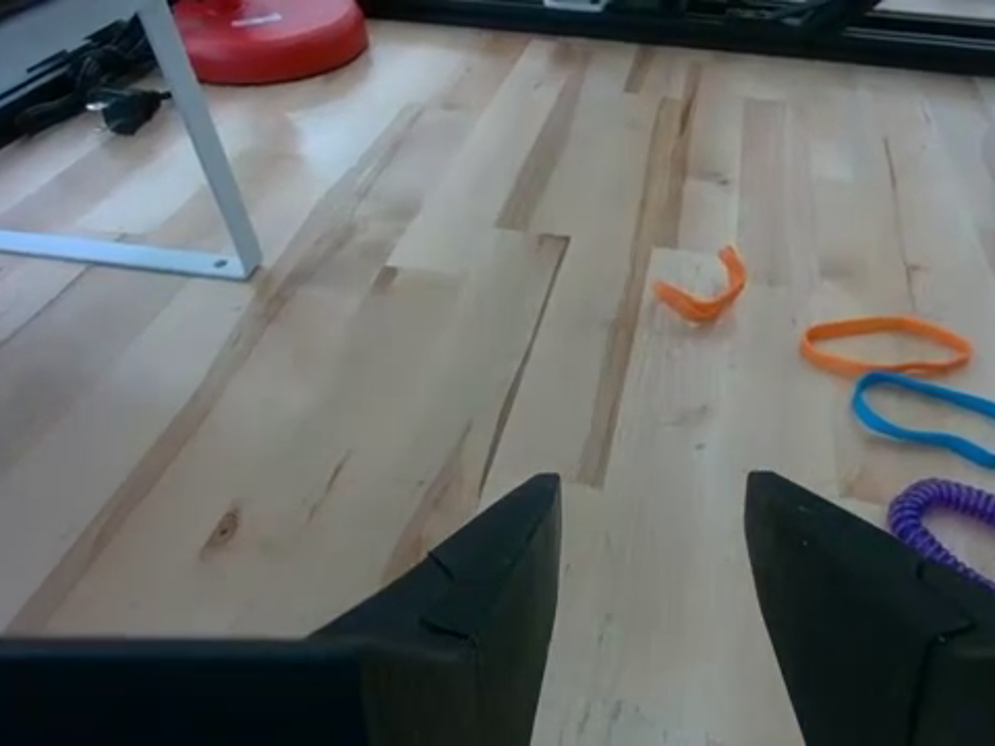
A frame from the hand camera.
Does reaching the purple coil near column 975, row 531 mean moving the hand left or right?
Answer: right
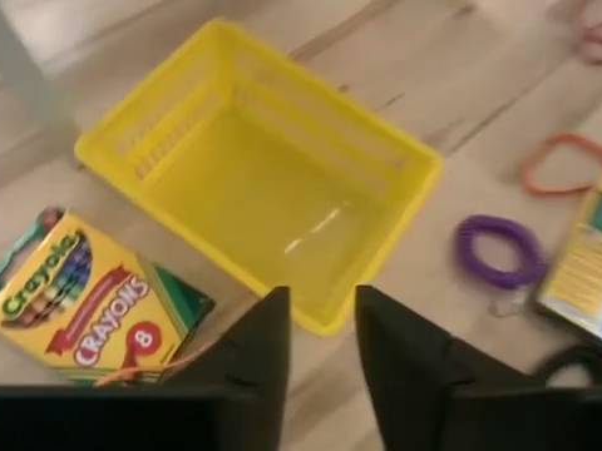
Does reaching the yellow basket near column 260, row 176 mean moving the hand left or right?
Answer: left
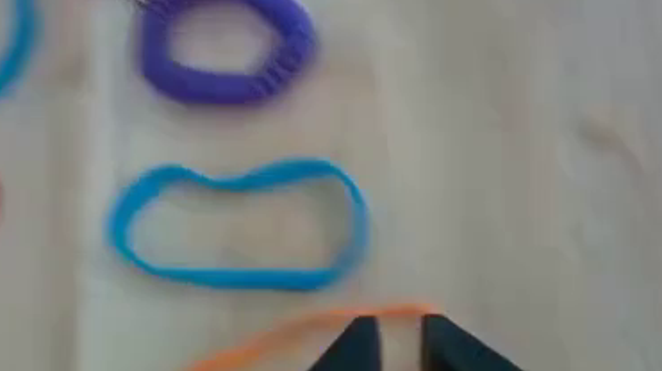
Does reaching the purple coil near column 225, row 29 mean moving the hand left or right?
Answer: left
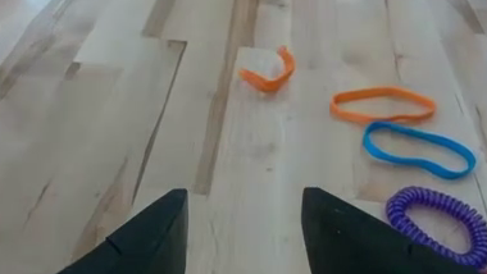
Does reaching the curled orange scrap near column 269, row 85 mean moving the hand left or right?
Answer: right
